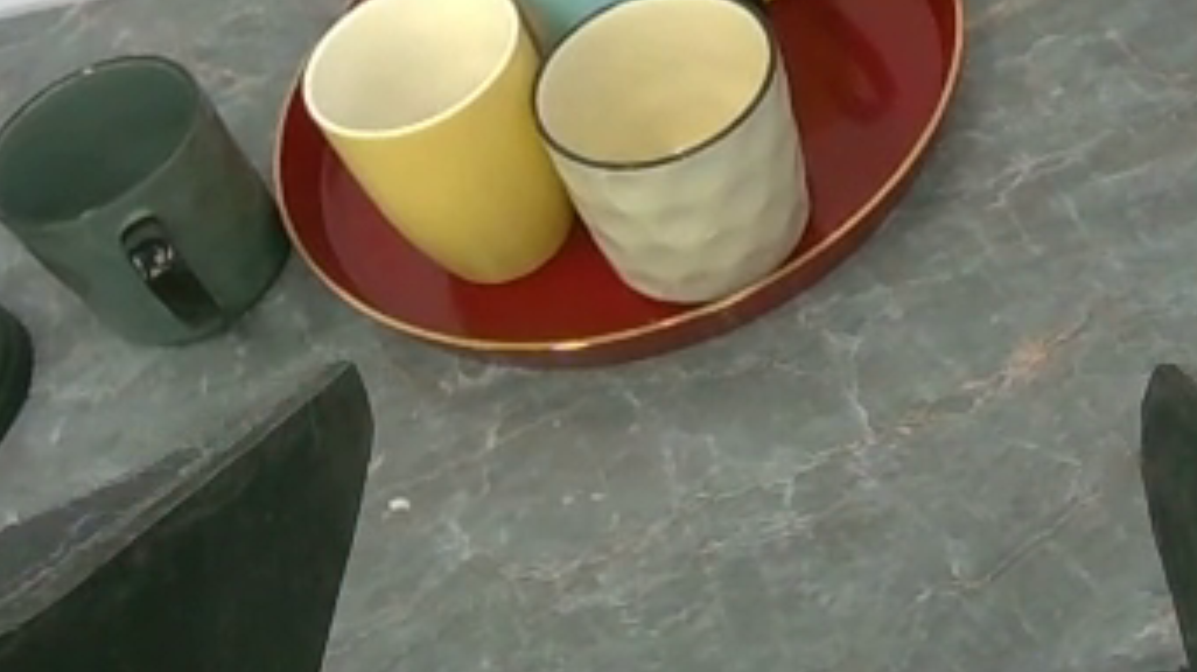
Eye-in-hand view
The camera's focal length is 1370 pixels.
Prompt: In terms of the image's left and right, which way does the red tray @ (869, 26) go to reach the grey mug?
Response: left

Prompt: Based on the photo, is the grey mug narrow enough to grip with fingers that open to 20 cm? (yes/no)
Response: yes

Prompt: In the image, is the red tray @ (869, 26) down or up with respect to the grey mug?
Response: up

